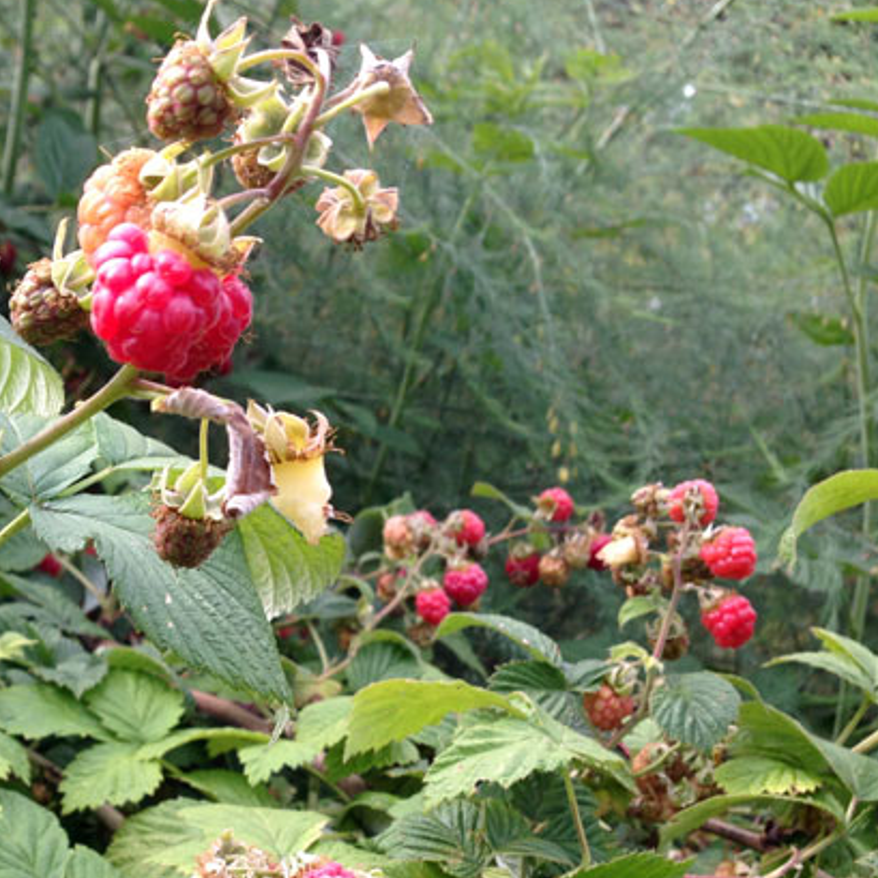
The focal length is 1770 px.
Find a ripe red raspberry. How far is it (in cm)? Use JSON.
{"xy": [164, 308], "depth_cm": 21.5}
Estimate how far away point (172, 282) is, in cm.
21.6
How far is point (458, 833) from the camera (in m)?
0.319
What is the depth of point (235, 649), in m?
0.262
